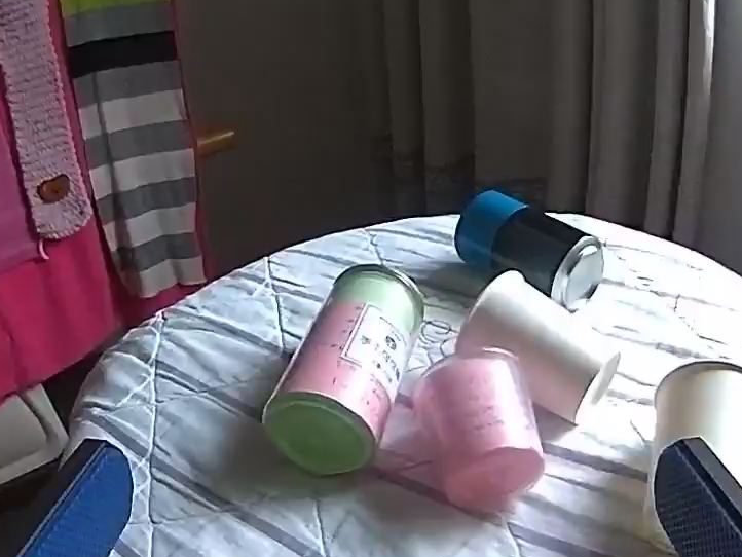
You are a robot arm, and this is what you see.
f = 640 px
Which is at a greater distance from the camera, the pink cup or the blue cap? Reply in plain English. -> Farther: the blue cap
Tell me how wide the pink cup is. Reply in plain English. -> Best guess: 55 millimeters.
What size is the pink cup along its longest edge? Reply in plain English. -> Estimated 86 millimeters.
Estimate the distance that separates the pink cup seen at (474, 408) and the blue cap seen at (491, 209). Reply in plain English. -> They're about 223 millimeters apart.
